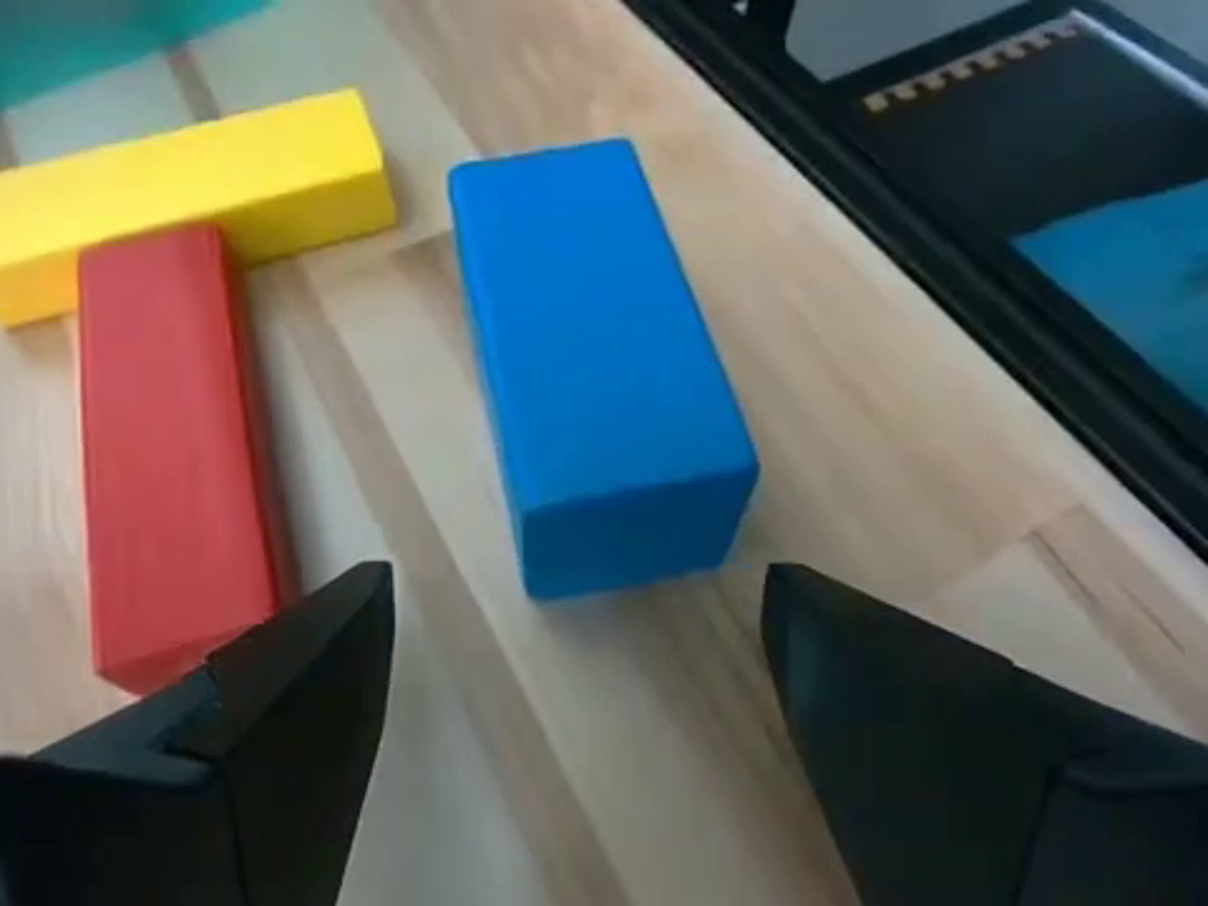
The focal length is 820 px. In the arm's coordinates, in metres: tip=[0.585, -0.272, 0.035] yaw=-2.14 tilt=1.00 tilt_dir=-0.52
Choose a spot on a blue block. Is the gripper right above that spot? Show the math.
Blue block: at (592, 356)
Going straight down, the gripper lands at: (586, 603)
Gap right in the picture: about 0.003 m
Gap up in the picture: about 0.022 m
Picture right, in the arm's axes = (cos(yaw), sin(yaw)) = (cos(-2.14), sin(-2.14)) = (-0.539, -0.842)
Picture up, in the arm's axes = (-sin(yaw), cos(yaw)) = (0.842, -0.539)
Move = gap right * picture right + gap up * picture up = 0.003 * (-0.539, -0.842) + 0.022 * (0.842, -0.539) = (0.017, -0.014) m
Target = tip + move = (0.585, -0.272) + (0.017, -0.014) = (0.602, -0.286) m
Distance to move = sqrt(0.017^2 + (-0.014)^2) = 0.022 m
Lined up (within 0.02 m)? 0.022 >= 0.02, so no
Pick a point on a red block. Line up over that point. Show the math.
Red block: at (172, 454)
Going straight down, the gripper lands at: (586, 603)
Gap right in the picture: about -0.058 m
Gap up in the picture: about 0.020 m
Picture right, in the arm's axes = (cos(yaw), sin(yaw)) = (cos(-2.14), sin(-2.14)) = (-0.539, -0.842)
Picture up, in the arm's axes = (-sin(yaw), cos(yaw)) = (0.842, -0.539)
Move = gap right * picture right + gap up * picture up = -0.058 * (-0.539, -0.842) + 0.020 * (0.842, -0.539) = (0.048, 0.038) m
Target = tip + move = (0.585, -0.272) + (0.048, 0.038) = (0.633, -0.234) m
Distance to move = sqrt(0.048^2 + 0.038^2) = 0.061 m
Already lined up (within 0.02 m)? 0.061 >= 0.02, so no
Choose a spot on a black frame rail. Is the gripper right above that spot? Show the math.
Black frame rail: at (1007, 330)
Going straight down, the gripper lands at: (586, 603)
Gap right in the picture: about 0.076 m
Gap up in the picture: about 0.052 m
Picture right, in the arm's axes = (cos(yaw), sin(yaw)) = (cos(-2.14), sin(-2.14)) = (-0.539, -0.842)
Picture up, in the arm's axes = (-sin(yaw), cos(yaw)) = (0.842, -0.539)
Move = gap right * picture right + gap up * picture up = 0.076 * (-0.539, -0.842) + 0.052 * (0.842, -0.539) = (0.003, -0.092) m
Target = tip + move = (0.585, -0.272) + (0.003, -0.092) = (0.588, -0.364) m
Distance to move = sqrt(0.003^2 + (-0.092)^2) = 0.092 m
Lined up (within 0.02 m)? 0.092 >= 0.02, so no
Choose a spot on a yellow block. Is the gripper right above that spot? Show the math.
Yellow block: at (179, 197)
Going straight down, the gripper lands at: (586, 603)
Gap right in the picture: about -0.067 m
Gap up in the picture: about 0.071 m
Picture right, in the arm's axes = (cos(yaw), sin(yaw)) = (cos(-2.14), sin(-2.14)) = (-0.539, -0.842)
Picture up, in the arm's axes = (-sin(yaw), cos(yaw)) = (0.842, -0.539)
Move = gap right * picture right + gap up * picture up = -0.067 * (-0.539, -0.842) + 0.071 * (0.842, -0.539) = (0.096, 0.018) m
Target = tip + move = (0.585, -0.272) + (0.096, 0.018) = (0.681, -0.254) m
Distance to move = sqrt(0.096^2 + 0.018^2) = 0.098 m
Lined up (within 0.02 m)? 0.098 >= 0.02, so no
